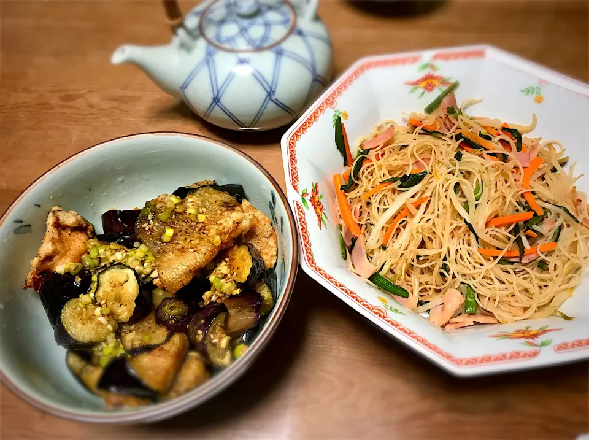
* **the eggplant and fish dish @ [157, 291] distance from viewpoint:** 31.4cm
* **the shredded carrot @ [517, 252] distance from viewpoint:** 34.2cm
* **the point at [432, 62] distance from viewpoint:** 39.0cm
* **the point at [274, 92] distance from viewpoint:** 37.8cm
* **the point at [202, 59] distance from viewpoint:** 37.9cm
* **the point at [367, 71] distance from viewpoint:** 38.5cm
